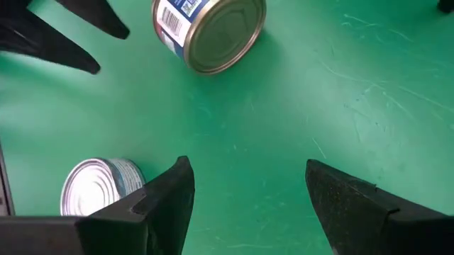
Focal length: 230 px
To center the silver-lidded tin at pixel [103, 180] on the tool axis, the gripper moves 13.3 cm left and 6.8 cm down.
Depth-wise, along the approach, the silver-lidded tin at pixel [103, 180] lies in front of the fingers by 9.1 cm.
